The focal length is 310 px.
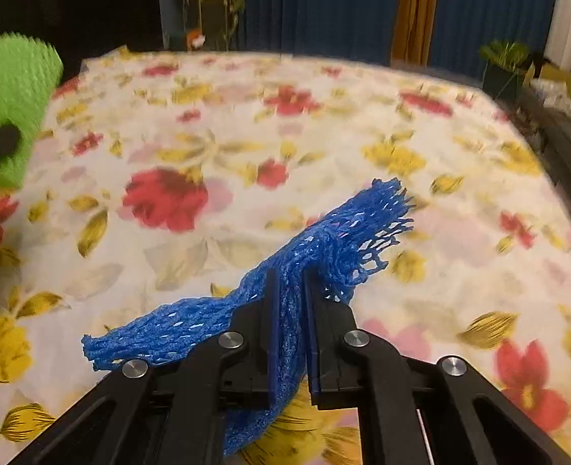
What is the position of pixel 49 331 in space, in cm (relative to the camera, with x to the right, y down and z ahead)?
(-13.9, 6.3, 14.1)

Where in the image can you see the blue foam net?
(334, 237)

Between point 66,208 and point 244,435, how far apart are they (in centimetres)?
22.1

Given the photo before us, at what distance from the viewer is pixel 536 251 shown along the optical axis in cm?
19.0

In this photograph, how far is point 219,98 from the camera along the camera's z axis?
35.0 centimetres

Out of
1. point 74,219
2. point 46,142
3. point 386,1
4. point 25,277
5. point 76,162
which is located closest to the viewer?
point 25,277

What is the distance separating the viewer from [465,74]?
249.7cm

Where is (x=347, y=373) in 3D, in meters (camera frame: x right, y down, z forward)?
(0.015, 0.035, 0.072)

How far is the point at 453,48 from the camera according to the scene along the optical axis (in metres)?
2.36

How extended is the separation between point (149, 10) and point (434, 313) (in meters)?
1.95

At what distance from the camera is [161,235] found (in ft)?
0.65

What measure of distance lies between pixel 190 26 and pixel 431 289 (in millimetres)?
2346

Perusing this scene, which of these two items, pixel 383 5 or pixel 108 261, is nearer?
pixel 108 261

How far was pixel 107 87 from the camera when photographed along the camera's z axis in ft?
1.32

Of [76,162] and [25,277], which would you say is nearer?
[25,277]

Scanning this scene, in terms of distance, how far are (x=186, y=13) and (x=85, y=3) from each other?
3.306 feet

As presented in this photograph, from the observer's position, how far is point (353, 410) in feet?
0.42

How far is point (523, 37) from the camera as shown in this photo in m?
1.98
